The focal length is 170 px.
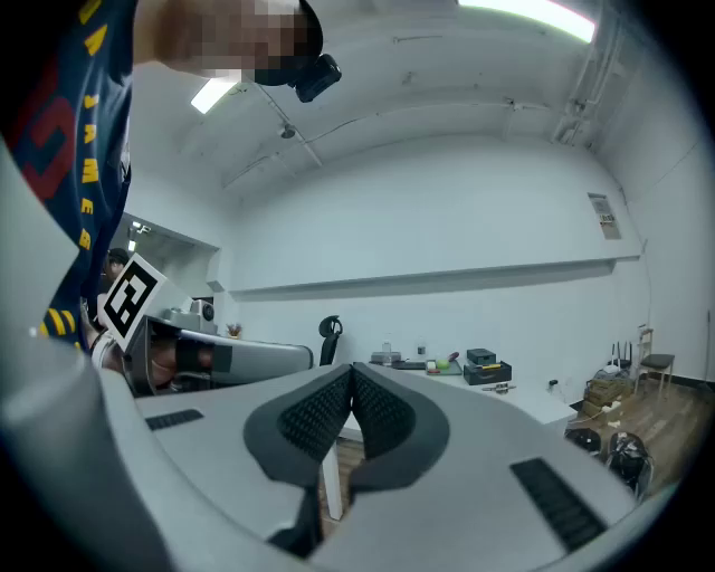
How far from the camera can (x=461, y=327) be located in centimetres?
123.3

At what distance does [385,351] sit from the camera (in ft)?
3.482

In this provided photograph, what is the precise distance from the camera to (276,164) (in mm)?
1899

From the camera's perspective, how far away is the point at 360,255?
4.909 feet

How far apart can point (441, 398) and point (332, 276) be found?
4.991 feet

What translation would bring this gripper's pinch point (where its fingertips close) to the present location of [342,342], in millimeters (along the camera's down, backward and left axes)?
(532, -1454, 141)

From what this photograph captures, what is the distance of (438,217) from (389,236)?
18.08 inches

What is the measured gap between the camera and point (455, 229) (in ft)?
4.108

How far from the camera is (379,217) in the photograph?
4.929 feet

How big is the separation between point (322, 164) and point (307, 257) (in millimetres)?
1291

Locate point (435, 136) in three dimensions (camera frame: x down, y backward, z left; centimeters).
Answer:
(-164.5, -146.8, -87.8)

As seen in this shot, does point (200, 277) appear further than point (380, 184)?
Yes

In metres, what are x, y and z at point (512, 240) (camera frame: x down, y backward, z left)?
(-0.331, -1.069, -1.253)

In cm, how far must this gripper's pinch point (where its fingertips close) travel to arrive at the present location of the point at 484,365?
103.2

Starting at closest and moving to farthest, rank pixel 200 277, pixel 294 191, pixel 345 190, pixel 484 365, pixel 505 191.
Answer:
pixel 484 365
pixel 505 191
pixel 345 190
pixel 294 191
pixel 200 277

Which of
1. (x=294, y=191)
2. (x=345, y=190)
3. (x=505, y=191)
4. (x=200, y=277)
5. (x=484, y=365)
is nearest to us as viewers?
(x=484, y=365)

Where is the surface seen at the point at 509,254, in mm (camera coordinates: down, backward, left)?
(-217, -1063, -1206)

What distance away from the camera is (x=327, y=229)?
1.673 metres

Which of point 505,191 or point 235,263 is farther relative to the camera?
point 235,263

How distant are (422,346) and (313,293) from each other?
118.5 cm

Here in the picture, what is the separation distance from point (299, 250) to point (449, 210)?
1.513 metres

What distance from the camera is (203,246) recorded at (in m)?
1.962

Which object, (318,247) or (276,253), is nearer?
(318,247)

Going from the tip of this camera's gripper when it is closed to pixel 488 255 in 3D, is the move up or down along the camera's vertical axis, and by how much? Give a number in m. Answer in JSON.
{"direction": "up", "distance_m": 0.260}

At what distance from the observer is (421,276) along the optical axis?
142.0cm

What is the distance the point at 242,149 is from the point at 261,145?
0.312 m

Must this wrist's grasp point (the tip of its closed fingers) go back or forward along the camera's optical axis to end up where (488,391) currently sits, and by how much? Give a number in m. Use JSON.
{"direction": "forward", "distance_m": 0.483}
